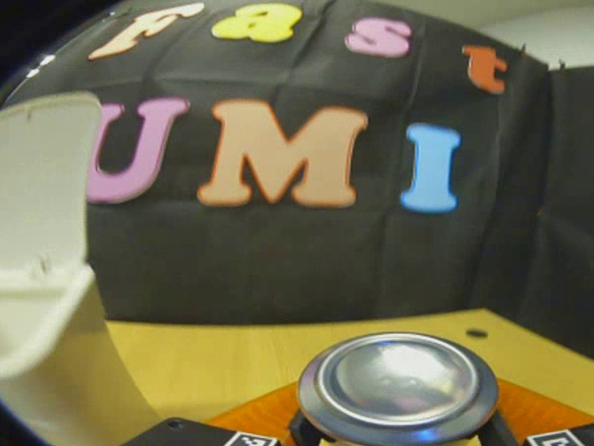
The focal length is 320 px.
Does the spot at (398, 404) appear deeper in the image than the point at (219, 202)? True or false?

False

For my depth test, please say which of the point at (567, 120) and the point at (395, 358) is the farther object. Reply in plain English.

I think the point at (567, 120).

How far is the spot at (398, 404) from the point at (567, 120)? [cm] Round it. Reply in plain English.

My estimate is 106 cm.

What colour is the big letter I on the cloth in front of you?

Light blue.

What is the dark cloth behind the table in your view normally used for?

It is normally used as a backdrop to cover or screen off what is behind it.

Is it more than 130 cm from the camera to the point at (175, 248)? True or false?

False

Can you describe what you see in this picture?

A round, shiny metal-topped object is held at the gripper over a wooden table, with a white container with an open lid on the left and a black cloth behind bearing colourful letters that read "Fast UMI".

